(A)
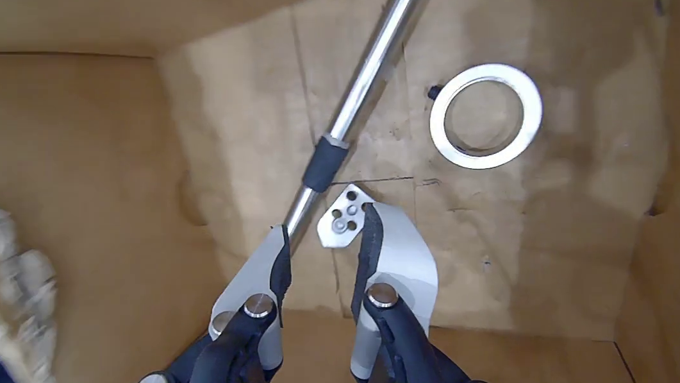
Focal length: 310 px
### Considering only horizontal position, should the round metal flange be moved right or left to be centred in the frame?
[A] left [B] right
A

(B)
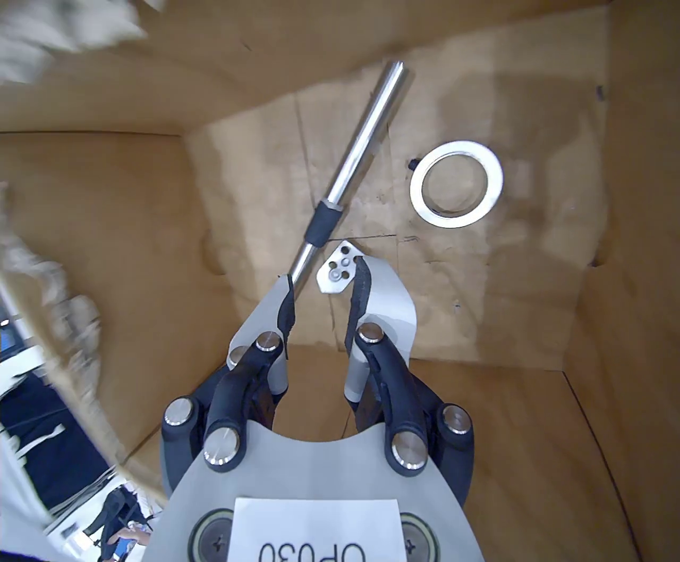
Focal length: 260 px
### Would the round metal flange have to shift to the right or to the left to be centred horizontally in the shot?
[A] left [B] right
A

